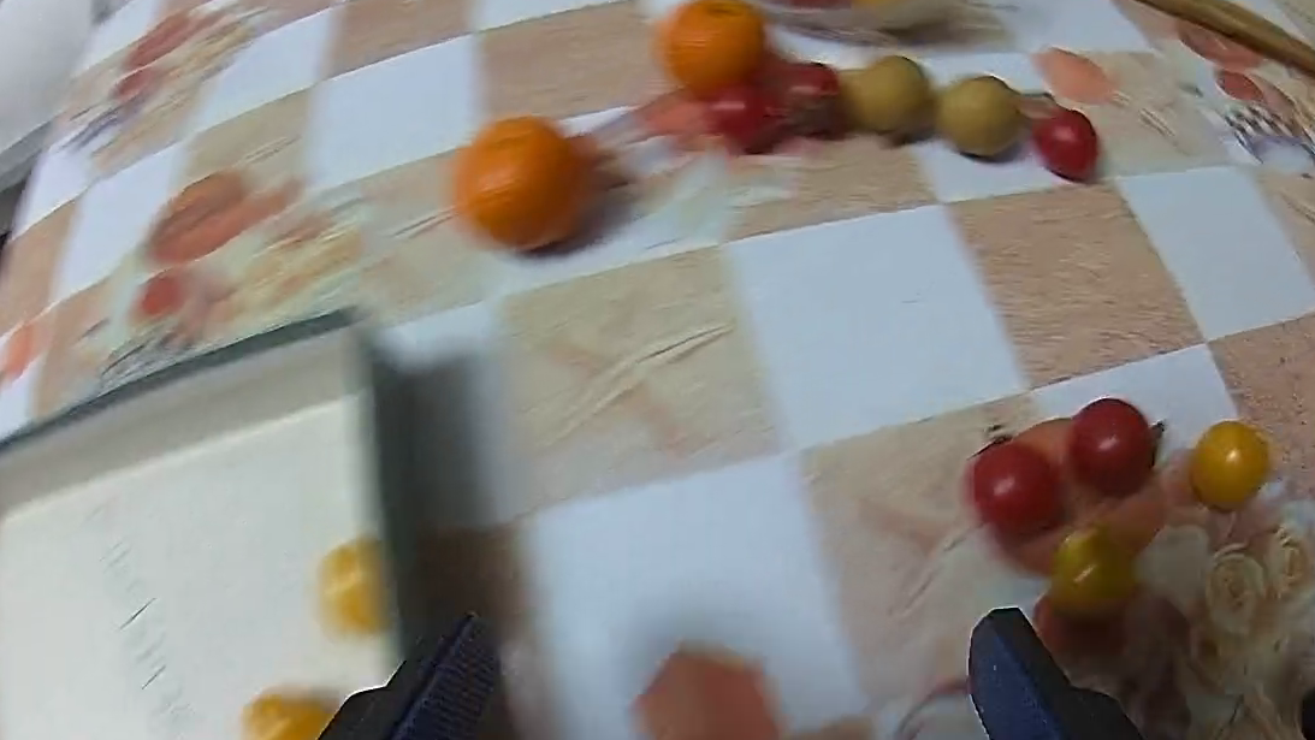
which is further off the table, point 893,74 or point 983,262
point 893,74
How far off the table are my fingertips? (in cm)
3.5
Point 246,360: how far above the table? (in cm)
2.9
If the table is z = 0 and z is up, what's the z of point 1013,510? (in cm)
1.6
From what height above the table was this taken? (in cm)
16.9
